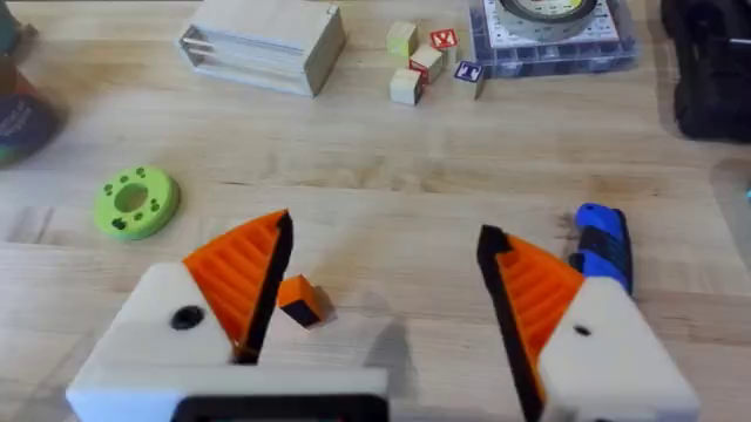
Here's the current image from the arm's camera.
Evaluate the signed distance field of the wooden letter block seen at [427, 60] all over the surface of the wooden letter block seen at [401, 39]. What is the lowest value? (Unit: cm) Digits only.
2.2
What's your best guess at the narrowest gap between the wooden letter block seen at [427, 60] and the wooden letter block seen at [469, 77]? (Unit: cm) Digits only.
2.3
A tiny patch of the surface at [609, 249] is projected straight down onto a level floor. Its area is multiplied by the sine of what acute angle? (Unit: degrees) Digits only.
85
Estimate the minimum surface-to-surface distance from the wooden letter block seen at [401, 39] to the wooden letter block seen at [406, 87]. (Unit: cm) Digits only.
4.9
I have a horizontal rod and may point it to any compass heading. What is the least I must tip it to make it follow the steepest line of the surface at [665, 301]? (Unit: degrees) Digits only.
0
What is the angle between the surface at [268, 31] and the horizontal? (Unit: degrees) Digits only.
3
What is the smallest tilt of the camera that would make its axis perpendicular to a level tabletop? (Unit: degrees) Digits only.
27
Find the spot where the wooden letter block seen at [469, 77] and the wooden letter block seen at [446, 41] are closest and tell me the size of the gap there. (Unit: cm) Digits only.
2.8
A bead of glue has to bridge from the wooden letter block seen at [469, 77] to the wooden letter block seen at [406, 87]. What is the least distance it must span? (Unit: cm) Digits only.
3.7
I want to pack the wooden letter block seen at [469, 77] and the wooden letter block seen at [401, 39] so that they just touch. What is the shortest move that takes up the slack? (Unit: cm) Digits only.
7.4
